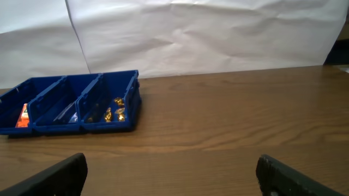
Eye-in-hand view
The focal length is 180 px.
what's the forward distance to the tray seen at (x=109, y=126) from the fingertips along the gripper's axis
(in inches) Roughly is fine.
approx. 9 inches
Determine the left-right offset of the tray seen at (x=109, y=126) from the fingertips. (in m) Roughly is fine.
left by 0.13 metres
